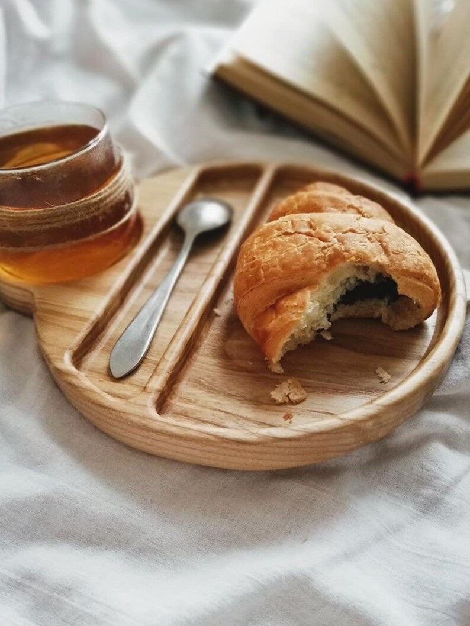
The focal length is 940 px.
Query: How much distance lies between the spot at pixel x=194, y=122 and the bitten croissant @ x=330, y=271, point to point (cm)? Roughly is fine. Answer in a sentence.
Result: That's roughly 25 cm.
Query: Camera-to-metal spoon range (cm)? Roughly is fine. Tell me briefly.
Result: 55 cm, roughly.
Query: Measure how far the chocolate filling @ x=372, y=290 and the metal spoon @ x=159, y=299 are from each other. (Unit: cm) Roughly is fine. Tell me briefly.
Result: Roughly 12 cm in a straight line.
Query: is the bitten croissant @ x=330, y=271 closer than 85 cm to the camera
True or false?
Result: True.
